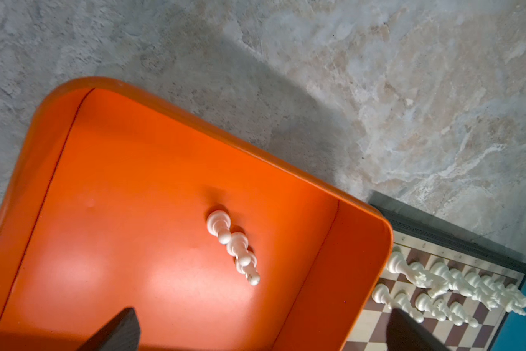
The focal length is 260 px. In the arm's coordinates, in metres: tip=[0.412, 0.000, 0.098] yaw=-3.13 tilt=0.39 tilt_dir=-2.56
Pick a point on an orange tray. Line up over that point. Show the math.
Orange tray: at (102, 241)
Where the gripper would land: (219, 227)
Error right in the picture ≈ -0.067 m
Error up in the picture ≈ -0.001 m
Picture right, in the arm's axes = (cos(yaw), sin(yaw)) = (cos(-3.13), sin(-3.13)) = (-1.000, -0.012)
Picture up, in the arm's axes = (-sin(yaw), cos(yaw)) = (0.012, -1.000)
Move = error right × picture right + error up × picture up = -0.067 × (-1.000, -0.012) + (-0.001) × (0.012, -1.000) = (0.067, 0.002) m
Goal = tip + move = (0.412, 0.000) + (0.067, 0.002) = (0.479, 0.002) m
Length of the move = √(0.067² + 0.002²) = 0.067 m
Lined up already (within 0.02 m)? 0.067 ≥ 0.02, so no
